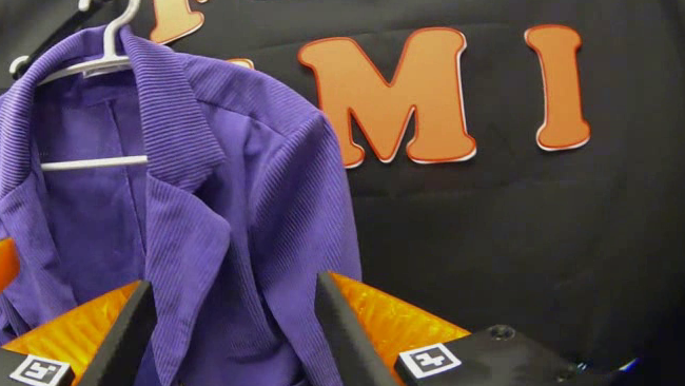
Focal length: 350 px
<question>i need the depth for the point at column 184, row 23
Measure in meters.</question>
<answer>0.719 meters</answer>
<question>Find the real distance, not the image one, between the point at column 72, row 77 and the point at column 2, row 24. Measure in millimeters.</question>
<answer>853 millimeters</answer>
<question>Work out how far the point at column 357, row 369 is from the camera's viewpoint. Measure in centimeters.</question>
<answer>9.4 centimeters</answer>
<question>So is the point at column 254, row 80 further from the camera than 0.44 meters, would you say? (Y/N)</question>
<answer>N</answer>
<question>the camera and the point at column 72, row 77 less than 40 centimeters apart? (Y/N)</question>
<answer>Y</answer>
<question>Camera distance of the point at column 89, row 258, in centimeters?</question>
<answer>28.3 centimeters</answer>
